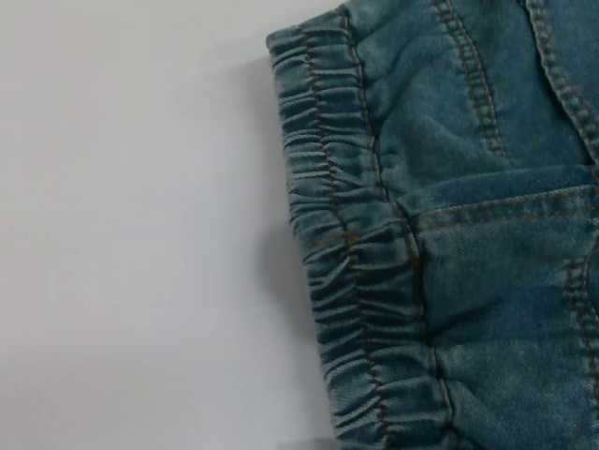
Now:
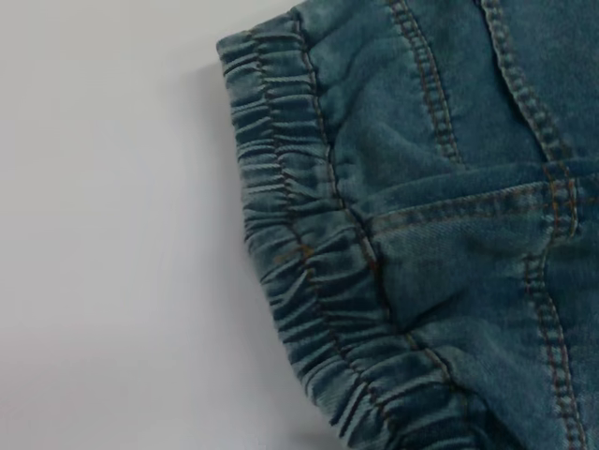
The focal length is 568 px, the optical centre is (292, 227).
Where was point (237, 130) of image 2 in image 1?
[284, 120]
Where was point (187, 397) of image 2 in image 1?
[231, 374]
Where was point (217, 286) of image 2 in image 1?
[262, 268]
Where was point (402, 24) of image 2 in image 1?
[447, 23]
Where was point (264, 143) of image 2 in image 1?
[310, 133]
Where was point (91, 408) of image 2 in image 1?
[136, 381]
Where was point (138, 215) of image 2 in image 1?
[186, 198]
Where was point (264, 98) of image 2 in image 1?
[311, 90]
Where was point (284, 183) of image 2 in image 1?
[329, 170]
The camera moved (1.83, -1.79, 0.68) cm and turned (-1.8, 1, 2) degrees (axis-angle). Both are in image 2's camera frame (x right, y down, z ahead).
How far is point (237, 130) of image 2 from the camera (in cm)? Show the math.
Same point in image 1: (284, 120)
Lens distortion: small
With the camera's turn undone = (284, 120) rotated by (1.8, -1, -2) degrees = (270, 102)
Parallax in x = 270 - 237 = 33 px
Pixels from centre = 270 - 292 = -22 px
Depth = (focal length · move right - pixels from centre · move ahead) / parallax = (568 · 1.83 - (-22) · 0.68) / 33 = (1039.44 - (-14.96)) / 33 = 1054.4 / 33 = 32.0 cm
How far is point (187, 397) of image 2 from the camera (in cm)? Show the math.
Same point in image 1: (231, 374)
Lens distortion: small
With the camera's turn undone = (231, 374) rotated by (1.8, -1, -2) degrees = (226, 358)
Parallax in x = 226 - 187 = 39 px
Pixels from centre = 226 - 292 = -66 px
Depth = (focal length · move right - pixels from centre · move ahead) / parallax = (568 · 1.83 - (-66) · 0.68) / 39 = (1039.44 - (-44.88)) / 39 = 1084.32 / 39 = 27.8 cm
